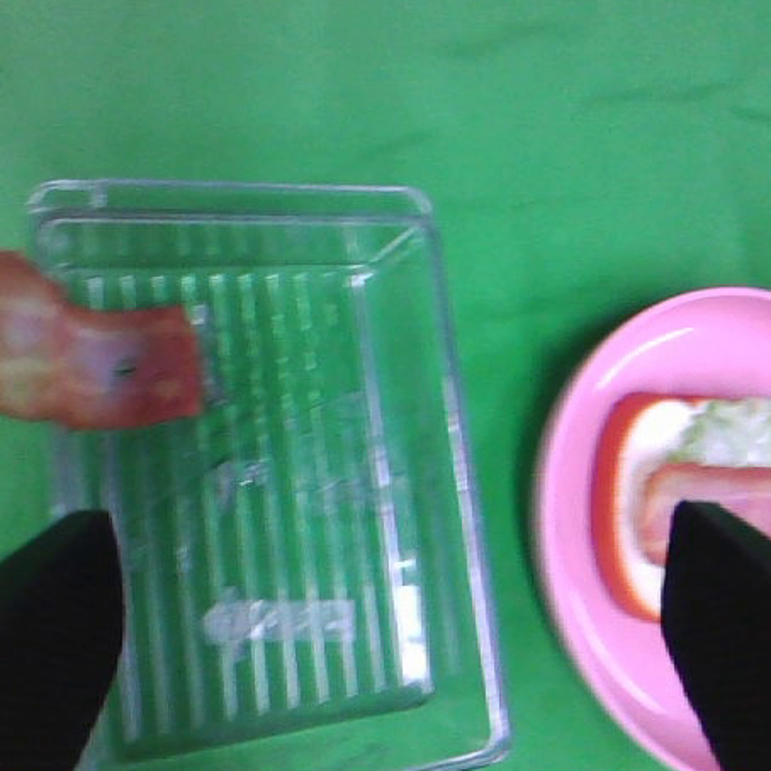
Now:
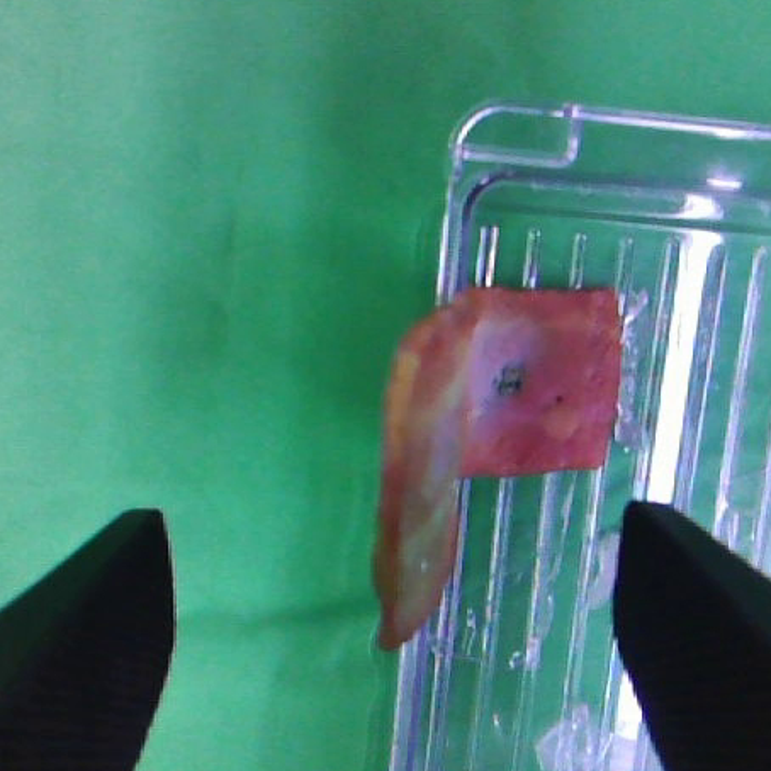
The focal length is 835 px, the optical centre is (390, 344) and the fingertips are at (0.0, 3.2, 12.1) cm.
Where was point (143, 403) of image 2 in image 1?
out of view
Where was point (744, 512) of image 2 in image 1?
[307, 435]
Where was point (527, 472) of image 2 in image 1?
[147, 424]
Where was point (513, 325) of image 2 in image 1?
[118, 333]
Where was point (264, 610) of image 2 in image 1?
out of view
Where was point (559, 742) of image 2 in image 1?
[217, 618]
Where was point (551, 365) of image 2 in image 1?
[150, 356]
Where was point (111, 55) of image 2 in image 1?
out of view
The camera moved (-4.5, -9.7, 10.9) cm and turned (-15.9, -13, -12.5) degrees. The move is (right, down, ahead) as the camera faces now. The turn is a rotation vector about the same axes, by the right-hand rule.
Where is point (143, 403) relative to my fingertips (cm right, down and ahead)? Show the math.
In image 1: out of view, so can't triangulate
Depth by eye: about 19.2 cm
Right of the camera = (x - centre x) * depth / focal length = (143 - 390) * 19.2 / 835 = -5.7 cm
Down from the camera = (y - centre y) * depth / focal length = (403 - 344) * 19.2 / 835 = 1.4 cm
From the fingertips = (right, down, depth) - fingertips = (-5.7, 1.4, 19.2) - (0.0, 3.2, 12.1) = (-5.7, -1.8, 7.1) cm
Between the fingers? no
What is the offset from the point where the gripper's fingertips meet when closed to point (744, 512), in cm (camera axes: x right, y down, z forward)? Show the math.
In image 1: (307, 435)
Lens distortion: small
Corrected for the turn = (307, 435) rotated by (15.9, 13, 12.5) degrees = (505, 203)
Shift in y = 203 - 512 = -309 px
Pixels from centre = 203 - 344 = -141 px
Depth = (focal length * move down - pixels from centre * move ahead) / shift = (835 * (-9.7) - (-141) * 10.9) / (-309) = (-8099.5 - (-1536.9)) / (-309) = -6562.6 / (-309) = 21.2 cm
Right of the camera = (x - centre x) * depth / focal length = (744 - 390) * 21.2 / 835 = 9.0 cm
Down from the camera = (y - centre y) * depth / focal length = (512 - 344) * 21.2 / 835 = 4.3 cm
From the fingertips = (right, down, depth) - fingertips = (9.0, 4.3, 21.2) - (0.0, 3.2, 12.1) = (9.0, 1.1, 9.1) cm
Between the fingers? no
